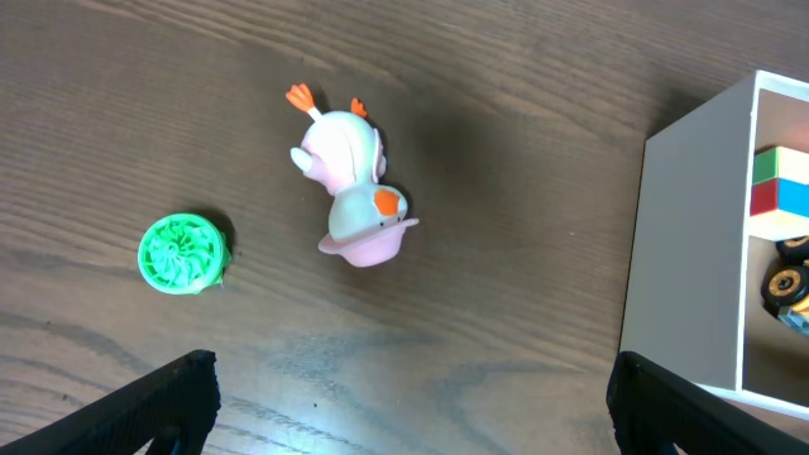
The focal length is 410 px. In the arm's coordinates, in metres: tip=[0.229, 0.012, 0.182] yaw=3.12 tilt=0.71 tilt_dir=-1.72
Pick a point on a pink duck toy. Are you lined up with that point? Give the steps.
Pink duck toy: pixel (338, 158)
Where the gripper would land, going straight down: (374, 344)
Gap right in the picture ≈ -0.027 m
Gap up in the picture ≈ 0.114 m
Picture right, in the arm's axes = (cos(yaw), sin(yaw)) = (cos(3.12), sin(3.12)) = (-1.000, 0.022)
Picture up, in the arm's axes = (-sin(yaw), cos(yaw)) = (-0.022, -1.000)
Move = gap right × picture right + gap up × picture up = -0.027 × (-1.000, 0.022) + 0.114 × (-0.022, -1.000) = (0.024, -0.115) m
Goal = tip + move = (0.229, 0.012) + (0.024, -0.115) = (0.253, -0.103) m
Length of the move = √(0.024² + (-0.115)²) = 0.117 m
Lined up (within 0.02 m)? 0.117 ≥ 0.02, so no
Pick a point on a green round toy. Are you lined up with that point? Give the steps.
Green round toy: pixel (183, 254)
Where the gripper would land, going straight down: (374, 344)
Gap right in the picture ≈ -0.122 m
Gap up in the picture ≈ 0.054 m
Picture right, in the arm's axes = (cos(yaw), sin(yaw)) = (cos(3.12), sin(3.12)) = (-1.000, 0.022)
Picture up, in the arm's axes = (-sin(yaw), cos(yaw)) = (-0.022, -1.000)
Move = gap right × picture right + gap up × picture up = -0.122 × (-1.000, 0.022) + 0.054 × (-0.022, -1.000) = (0.121, -0.057) m
Goal = tip + move = (0.229, 0.012) + (0.121, -0.057) = (0.350, -0.045) m
Length of the move = √(0.121² + (-0.057)²) = 0.134 m
Lined up (within 0.02 m)? 0.134 ≥ 0.02, so no
